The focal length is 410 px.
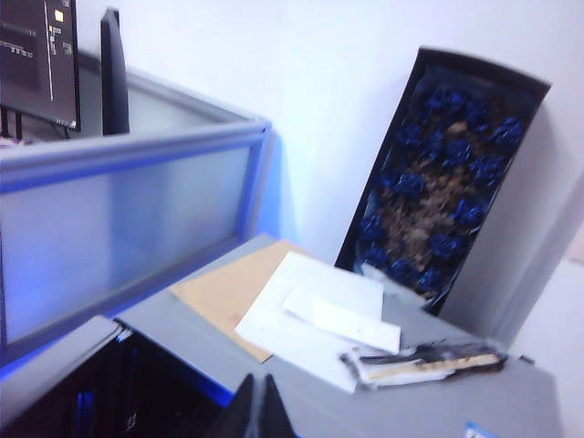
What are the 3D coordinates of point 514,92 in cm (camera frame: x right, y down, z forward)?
(35.1, -20.2, 67.4)

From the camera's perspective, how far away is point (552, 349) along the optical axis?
0.637 m

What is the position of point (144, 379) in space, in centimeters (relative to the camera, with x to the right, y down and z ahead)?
(-17.4, 18.4, 47.5)

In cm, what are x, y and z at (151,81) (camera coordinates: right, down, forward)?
(-38.0, -35.4, 108.4)

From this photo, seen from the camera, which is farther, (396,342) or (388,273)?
(388,273)

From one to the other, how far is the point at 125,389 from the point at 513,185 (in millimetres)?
718

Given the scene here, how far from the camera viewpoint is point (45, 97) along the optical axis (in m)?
1.134

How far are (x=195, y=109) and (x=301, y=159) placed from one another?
1.005 ft

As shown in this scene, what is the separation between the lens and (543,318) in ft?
2.070

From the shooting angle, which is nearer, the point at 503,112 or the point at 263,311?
the point at 263,311

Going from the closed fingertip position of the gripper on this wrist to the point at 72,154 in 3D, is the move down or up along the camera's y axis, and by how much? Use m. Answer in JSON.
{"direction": "up", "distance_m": 0.118}

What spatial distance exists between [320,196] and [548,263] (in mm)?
479

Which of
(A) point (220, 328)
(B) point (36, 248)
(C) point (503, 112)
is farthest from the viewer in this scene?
(C) point (503, 112)

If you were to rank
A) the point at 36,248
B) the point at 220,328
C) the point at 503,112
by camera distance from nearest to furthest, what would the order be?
the point at 220,328, the point at 36,248, the point at 503,112

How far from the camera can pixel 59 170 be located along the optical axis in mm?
529

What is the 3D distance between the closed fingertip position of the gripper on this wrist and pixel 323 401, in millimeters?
329

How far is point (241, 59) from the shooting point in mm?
975

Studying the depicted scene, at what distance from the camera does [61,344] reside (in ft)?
1.239

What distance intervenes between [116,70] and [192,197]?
26.8 centimetres

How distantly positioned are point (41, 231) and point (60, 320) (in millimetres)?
176

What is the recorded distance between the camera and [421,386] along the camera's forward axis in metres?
0.445

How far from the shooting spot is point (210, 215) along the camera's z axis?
90.6cm

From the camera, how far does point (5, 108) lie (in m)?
1.190

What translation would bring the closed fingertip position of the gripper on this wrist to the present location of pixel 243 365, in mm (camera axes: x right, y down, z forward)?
(-44, 108, 311)

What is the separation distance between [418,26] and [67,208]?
0.678 m

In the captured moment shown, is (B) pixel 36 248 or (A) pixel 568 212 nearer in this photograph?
(B) pixel 36 248

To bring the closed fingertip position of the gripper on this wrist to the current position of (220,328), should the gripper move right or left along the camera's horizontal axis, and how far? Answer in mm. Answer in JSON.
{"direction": "left", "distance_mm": 73}
